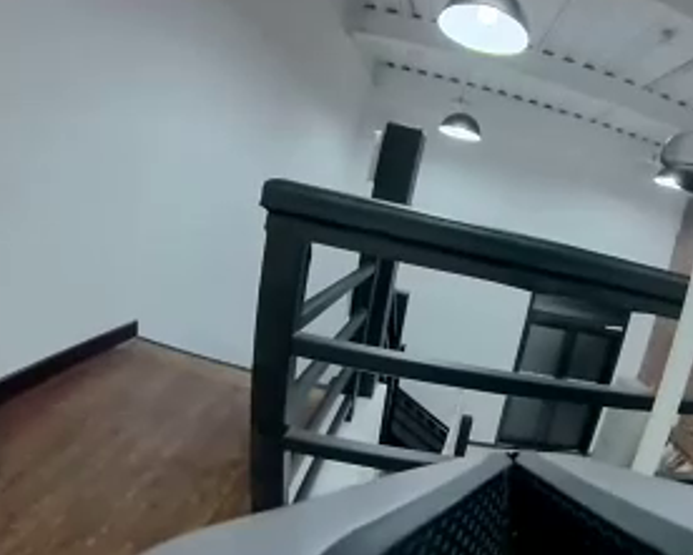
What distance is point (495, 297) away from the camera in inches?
225.95

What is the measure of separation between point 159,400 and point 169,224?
104.8cm

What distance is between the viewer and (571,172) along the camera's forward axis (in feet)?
16.633

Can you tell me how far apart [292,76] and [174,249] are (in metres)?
1.689

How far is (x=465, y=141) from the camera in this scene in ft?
17.524

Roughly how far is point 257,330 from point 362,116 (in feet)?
17.554

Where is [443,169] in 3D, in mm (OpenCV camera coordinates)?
(1365, -1631, 5483)

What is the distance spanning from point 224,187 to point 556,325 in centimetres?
550.7

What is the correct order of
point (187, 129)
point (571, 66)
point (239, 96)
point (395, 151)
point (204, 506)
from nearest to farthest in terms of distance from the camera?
point (204, 506)
point (395, 151)
point (187, 129)
point (239, 96)
point (571, 66)

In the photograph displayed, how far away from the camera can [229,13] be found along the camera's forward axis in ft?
6.941

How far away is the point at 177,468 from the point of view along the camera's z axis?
4.319 feet

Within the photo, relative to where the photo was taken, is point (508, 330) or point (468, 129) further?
point (508, 330)

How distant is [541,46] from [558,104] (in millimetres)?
1781

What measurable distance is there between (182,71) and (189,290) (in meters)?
1.353

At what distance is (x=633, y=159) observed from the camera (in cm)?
476.6

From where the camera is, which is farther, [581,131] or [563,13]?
[581,131]

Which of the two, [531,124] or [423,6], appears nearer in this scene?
[423,6]

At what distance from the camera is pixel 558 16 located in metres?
2.589

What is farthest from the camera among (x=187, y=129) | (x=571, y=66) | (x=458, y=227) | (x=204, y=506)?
(x=571, y=66)

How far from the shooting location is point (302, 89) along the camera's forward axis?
3.359 metres

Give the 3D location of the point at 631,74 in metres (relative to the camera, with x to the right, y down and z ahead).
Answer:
(2.820, -2.263, 2.951)

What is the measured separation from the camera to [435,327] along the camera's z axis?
234.52 inches

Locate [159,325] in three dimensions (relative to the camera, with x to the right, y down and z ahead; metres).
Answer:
(-1.173, 0.287, 2.480)
